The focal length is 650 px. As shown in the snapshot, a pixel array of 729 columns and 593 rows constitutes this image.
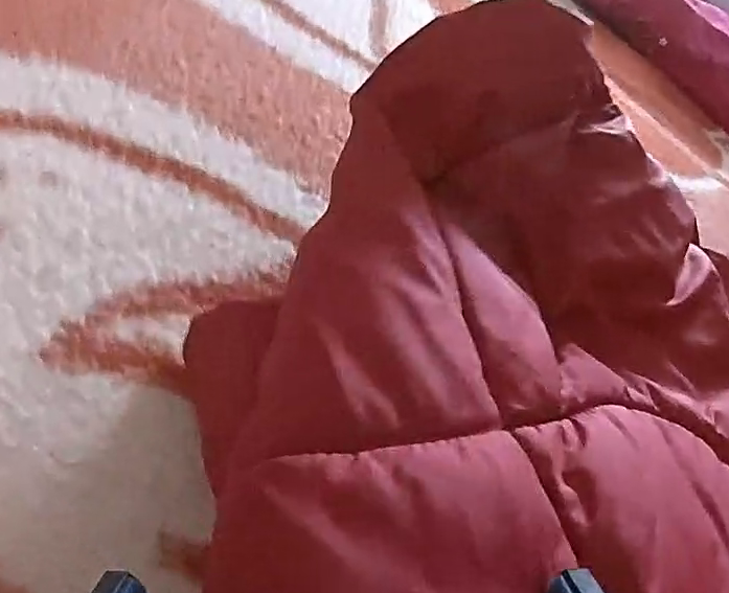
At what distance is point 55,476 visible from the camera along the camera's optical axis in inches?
6.47

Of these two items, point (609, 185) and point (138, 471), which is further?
point (609, 185)

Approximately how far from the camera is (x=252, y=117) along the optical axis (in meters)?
0.29

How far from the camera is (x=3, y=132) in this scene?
0.714 ft

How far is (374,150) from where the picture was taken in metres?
0.18

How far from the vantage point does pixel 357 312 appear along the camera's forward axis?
140mm

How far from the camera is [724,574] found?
136 millimetres

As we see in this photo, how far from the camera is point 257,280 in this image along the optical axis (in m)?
0.24

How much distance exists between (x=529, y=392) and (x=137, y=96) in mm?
211

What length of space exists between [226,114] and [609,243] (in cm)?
17.7

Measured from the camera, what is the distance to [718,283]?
217mm

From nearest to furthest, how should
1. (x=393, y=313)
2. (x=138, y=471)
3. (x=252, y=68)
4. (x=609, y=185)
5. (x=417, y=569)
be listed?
(x=417, y=569), (x=393, y=313), (x=138, y=471), (x=609, y=185), (x=252, y=68)

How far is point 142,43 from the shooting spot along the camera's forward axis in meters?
0.28

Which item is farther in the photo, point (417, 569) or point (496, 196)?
point (496, 196)

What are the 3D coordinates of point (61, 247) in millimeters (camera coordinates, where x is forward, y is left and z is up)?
(205, 103, 20)

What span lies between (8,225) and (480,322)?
16.0 centimetres

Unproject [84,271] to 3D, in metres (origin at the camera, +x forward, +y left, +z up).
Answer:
(0.205, 0.094, 0.011)

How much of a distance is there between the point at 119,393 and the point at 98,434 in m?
0.02

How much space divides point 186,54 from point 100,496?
0.709 feet

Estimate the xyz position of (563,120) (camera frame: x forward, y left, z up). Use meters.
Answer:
(0.200, -0.064, 0.059)

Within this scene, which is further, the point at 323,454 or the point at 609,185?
the point at 609,185

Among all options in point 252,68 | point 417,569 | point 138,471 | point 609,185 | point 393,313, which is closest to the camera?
point 417,569

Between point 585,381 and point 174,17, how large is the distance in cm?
27.1
